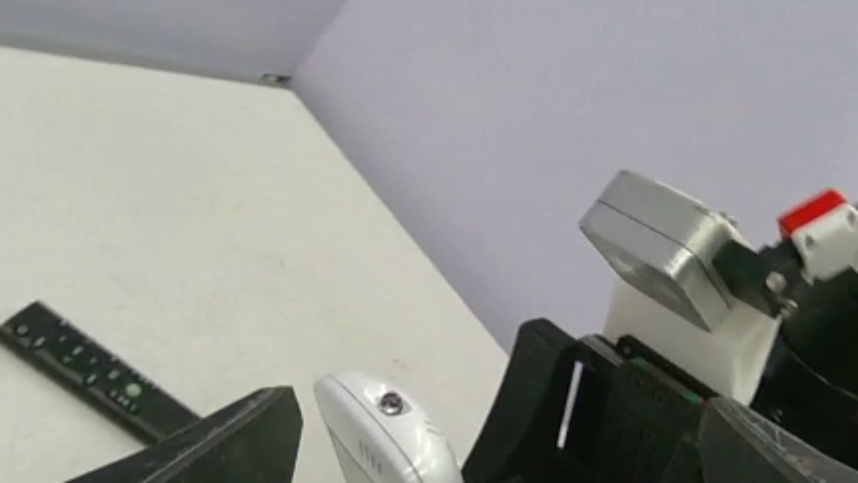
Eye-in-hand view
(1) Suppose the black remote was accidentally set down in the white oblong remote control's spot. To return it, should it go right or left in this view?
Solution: left
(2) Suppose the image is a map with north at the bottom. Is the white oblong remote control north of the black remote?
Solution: yes
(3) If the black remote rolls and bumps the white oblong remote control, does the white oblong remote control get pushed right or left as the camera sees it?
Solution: right
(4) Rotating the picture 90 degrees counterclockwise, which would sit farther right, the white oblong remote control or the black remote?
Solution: the white oblong remote control
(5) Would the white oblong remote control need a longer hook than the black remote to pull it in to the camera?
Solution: no
